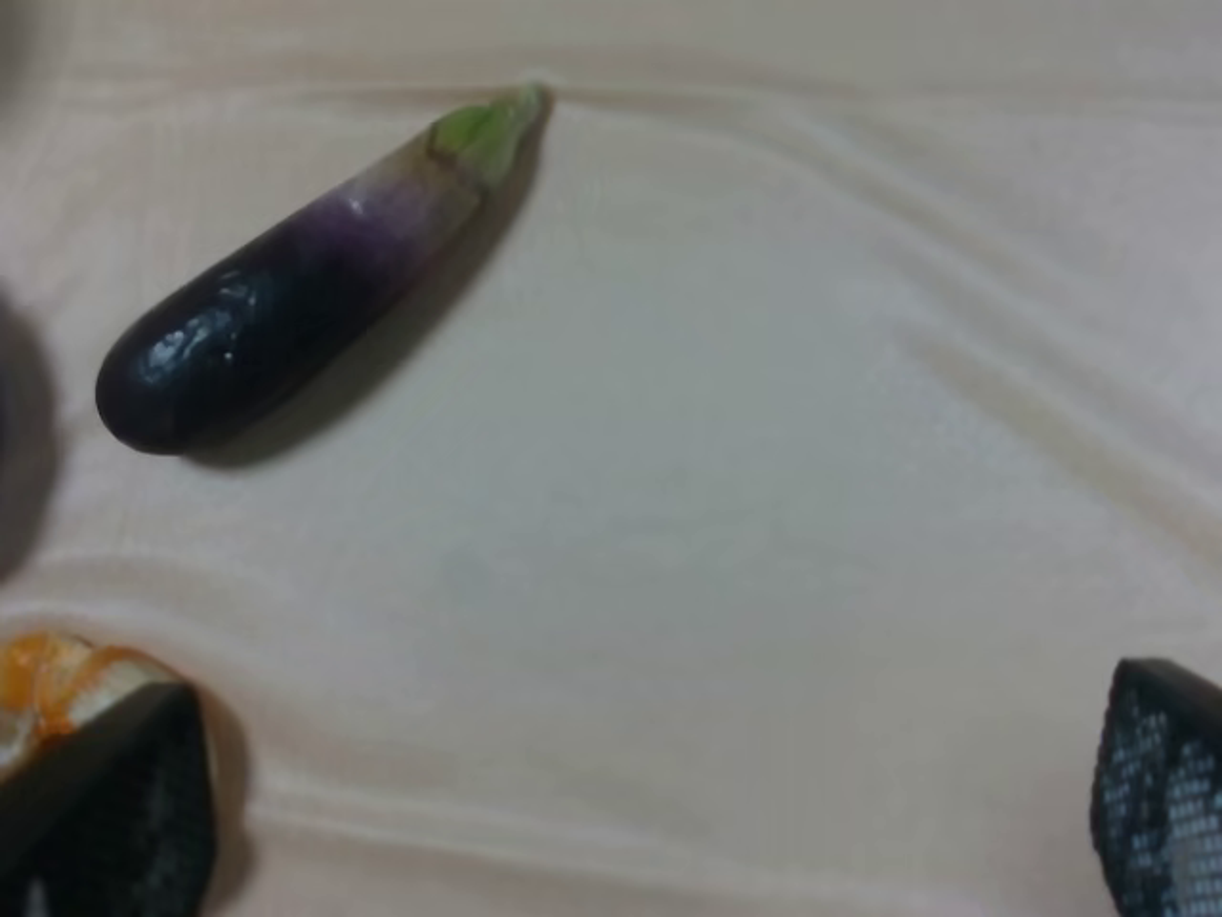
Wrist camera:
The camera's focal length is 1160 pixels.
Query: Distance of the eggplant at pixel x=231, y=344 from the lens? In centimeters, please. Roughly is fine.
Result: 35 cm
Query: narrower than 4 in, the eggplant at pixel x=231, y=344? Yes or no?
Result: Yes
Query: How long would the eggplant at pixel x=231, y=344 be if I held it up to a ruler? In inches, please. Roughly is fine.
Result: 7 in
